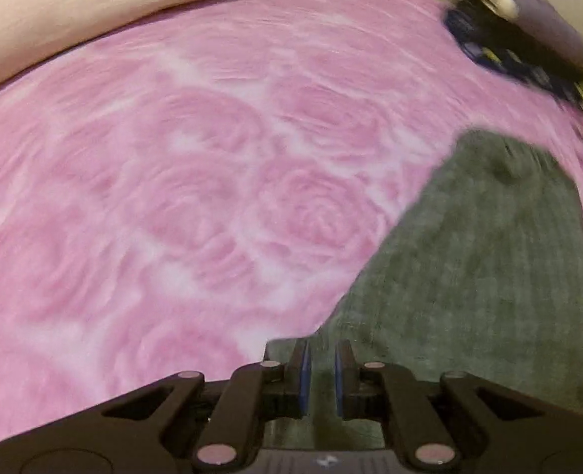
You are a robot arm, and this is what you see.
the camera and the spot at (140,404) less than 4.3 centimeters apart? no
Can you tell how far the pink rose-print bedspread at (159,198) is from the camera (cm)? 26.7 centimeters
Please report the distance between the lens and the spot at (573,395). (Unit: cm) 19.9 centimeters
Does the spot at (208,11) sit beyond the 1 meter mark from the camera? no
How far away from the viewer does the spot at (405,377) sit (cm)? 8.9 centimeters
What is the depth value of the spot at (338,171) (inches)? 12.3 inches
